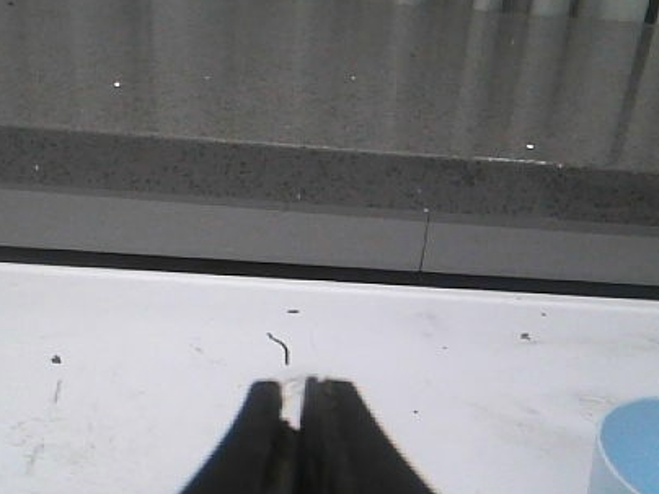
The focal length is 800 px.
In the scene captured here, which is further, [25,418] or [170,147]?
[170,147]

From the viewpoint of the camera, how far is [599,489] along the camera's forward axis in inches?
10.48

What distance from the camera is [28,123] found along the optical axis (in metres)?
0.50

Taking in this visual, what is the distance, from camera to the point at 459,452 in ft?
1.31

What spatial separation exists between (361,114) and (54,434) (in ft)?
1.04

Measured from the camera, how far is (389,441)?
10.0 centimetres

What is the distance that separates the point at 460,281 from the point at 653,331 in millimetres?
127

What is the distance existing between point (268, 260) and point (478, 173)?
0.15 m

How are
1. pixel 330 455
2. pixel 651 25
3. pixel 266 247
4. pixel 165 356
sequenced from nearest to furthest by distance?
pixel 330 455 → pixel 165 356 → pixel 266 247 → pixel 651 25

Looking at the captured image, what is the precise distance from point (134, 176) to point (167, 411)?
0.17 m

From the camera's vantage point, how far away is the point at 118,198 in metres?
0.52

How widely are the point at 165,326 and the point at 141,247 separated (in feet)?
0.27

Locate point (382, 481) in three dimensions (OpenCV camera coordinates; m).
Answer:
(0.006, 0.026, 0.089)

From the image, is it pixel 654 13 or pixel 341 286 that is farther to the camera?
pixel 654 13

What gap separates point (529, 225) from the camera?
54.0 centimetres

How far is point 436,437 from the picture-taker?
40.7 centimetres

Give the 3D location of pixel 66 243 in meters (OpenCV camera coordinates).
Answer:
(-0.178, -0.002, 0.535)

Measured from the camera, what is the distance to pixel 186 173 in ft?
1.68

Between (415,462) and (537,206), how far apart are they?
0.709 feet

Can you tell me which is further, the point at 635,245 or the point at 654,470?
the point at 635,245

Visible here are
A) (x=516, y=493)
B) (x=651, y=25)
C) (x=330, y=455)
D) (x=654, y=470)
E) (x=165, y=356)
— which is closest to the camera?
(x=330, y=455)

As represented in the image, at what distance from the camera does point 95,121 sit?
1.697 feet

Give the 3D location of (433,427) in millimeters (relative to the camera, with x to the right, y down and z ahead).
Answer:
(53, 93, 414)
